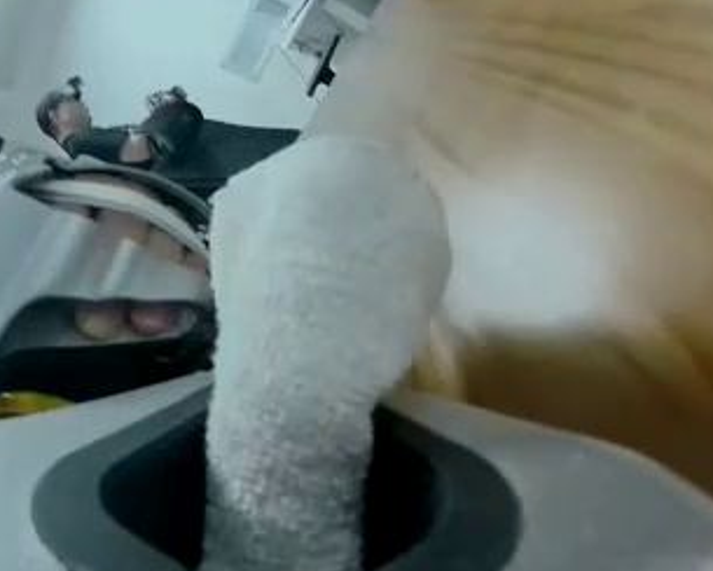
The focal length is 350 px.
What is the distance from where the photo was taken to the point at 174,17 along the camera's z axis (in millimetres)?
1772

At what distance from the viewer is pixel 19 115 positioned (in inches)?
75.69

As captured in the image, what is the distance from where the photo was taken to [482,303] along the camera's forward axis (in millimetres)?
159

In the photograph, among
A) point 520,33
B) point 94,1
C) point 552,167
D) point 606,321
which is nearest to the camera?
point 606,321

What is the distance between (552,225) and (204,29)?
269.8 cm

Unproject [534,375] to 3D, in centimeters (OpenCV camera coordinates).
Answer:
(6.2, 3.3, 12.4)

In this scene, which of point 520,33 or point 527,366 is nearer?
point 527,366

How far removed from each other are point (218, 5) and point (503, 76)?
8.479ft

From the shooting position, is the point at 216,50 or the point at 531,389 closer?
the point at 531,389

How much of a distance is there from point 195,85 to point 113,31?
2.555 ft

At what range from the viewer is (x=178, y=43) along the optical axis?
1901 millimetres

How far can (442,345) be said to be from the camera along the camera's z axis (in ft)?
0.557

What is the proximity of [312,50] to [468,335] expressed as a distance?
2424 mm

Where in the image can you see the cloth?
(293, 394)

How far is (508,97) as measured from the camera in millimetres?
174

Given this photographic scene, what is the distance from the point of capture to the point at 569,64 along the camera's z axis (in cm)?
14.1

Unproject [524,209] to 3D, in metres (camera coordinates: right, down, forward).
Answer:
(0.075, -0.031, 0.151)

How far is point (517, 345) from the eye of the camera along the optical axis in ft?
0.440
